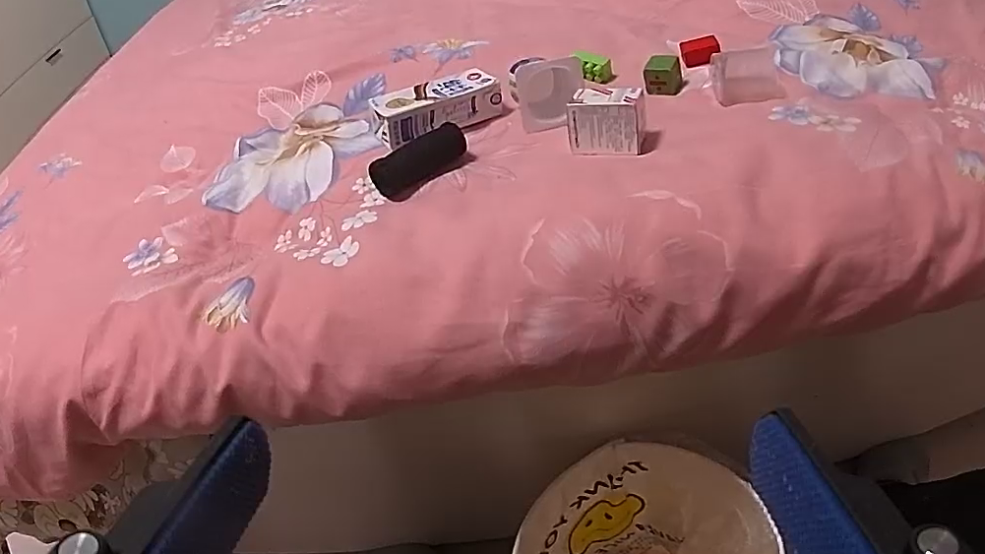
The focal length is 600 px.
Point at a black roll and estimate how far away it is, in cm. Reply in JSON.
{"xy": [417, 162], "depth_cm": 48.6}
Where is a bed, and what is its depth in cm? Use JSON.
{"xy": [607, 288], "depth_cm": 37.9}
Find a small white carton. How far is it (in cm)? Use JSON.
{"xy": [607, 121], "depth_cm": 45.5}
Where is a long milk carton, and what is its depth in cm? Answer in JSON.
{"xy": [437, 106], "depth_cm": 53.4}
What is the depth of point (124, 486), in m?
0.504
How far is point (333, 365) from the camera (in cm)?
38.5
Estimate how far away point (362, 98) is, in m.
0.645
